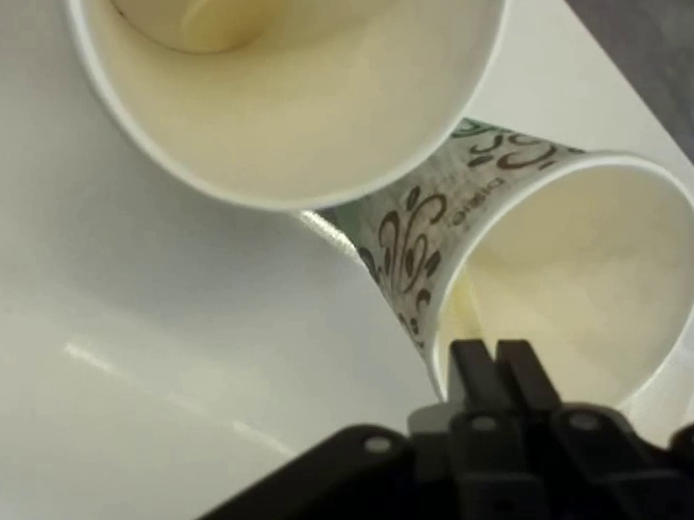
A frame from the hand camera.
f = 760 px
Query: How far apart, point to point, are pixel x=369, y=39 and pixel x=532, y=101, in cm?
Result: 13.3 centimetres
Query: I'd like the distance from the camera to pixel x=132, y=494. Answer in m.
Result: 0.317 metres
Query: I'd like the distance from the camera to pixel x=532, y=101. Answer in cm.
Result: 30.7 centimetres
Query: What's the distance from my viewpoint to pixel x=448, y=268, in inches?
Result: 7.6 inches
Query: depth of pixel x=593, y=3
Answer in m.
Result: 1.283 metres
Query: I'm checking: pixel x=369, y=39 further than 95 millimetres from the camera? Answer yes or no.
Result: yes
